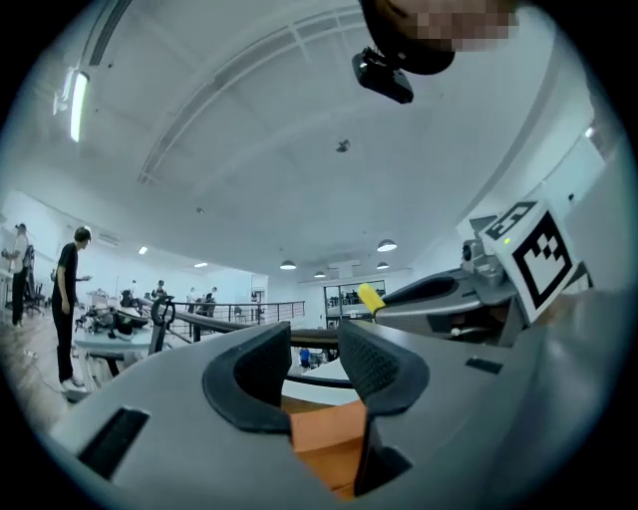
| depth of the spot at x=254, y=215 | 3.71 meters. |
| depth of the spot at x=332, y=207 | 3.62 meters. |
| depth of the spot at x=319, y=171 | 2.61 meters. |
